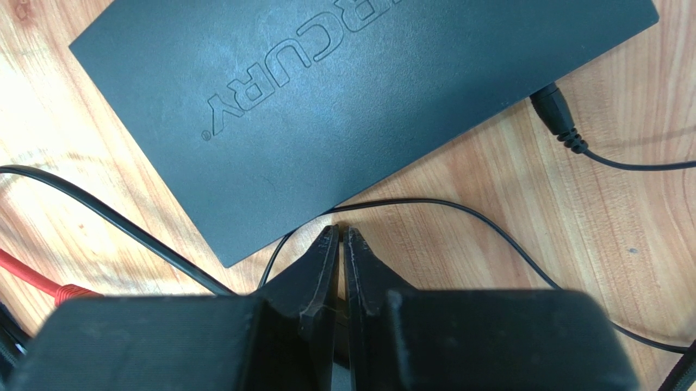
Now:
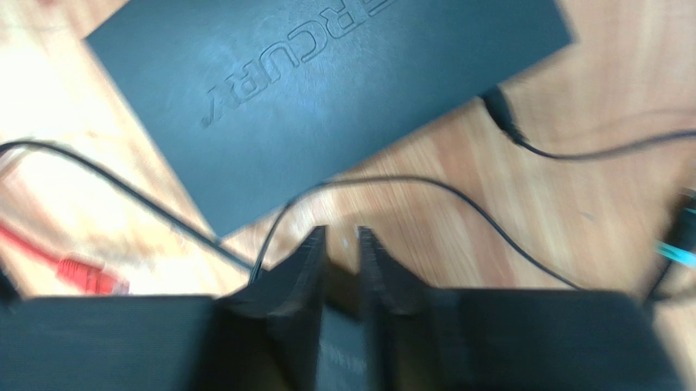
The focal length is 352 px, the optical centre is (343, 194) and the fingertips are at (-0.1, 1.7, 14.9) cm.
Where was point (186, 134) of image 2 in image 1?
[185, 150]
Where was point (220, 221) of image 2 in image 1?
[225, 247]
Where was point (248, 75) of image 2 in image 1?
[252, 79]
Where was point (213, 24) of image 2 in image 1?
[211, 21]
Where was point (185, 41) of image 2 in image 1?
[180, 43]
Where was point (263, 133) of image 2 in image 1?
[272, 146]
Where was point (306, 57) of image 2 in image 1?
[319, 55]
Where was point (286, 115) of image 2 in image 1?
[298, 124]
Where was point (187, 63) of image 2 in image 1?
[183, 68]
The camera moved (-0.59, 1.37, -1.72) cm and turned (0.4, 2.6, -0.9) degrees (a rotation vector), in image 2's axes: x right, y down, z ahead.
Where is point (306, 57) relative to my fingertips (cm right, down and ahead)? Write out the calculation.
Same point in image 1: (319, 55)
Lens distortion: small
Without the rotation = (319, 55) rotated by (-0.4, -2.6, 0.9) degrees = (305, 57)
Shift in x = 305 - 306 = -1 px, too small to triangulate
Depth: about 13.0 cm
Right of the camera = (x - centre x) * depth / focal length = (306 - 343) * 13.0 / 352 = -1.4 cm
Down from the camera = (y - centre y) * depth / focal length = (57 - 194) * 13.0 / 352 = -5.1 cm
Offset = (right, down, depth) - fingertips = (-1.4, -5.1, 13.0) - (-0.1, 1.7, 14.9) = (-1.3, -6.8, -1.9) cm
Would closing now pinch that exact spot? no
